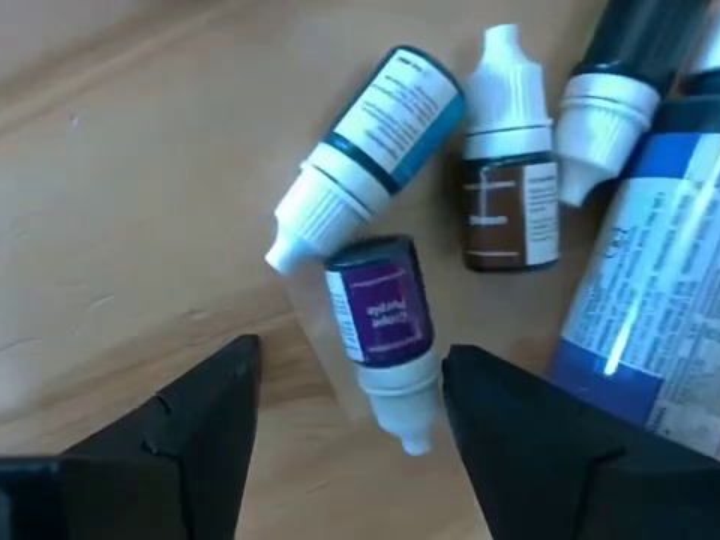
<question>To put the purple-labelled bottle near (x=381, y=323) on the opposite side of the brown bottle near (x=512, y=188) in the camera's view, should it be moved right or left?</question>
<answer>right</answer>
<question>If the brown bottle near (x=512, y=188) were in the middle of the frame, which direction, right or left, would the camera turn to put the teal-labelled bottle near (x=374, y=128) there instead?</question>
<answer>left</answer>
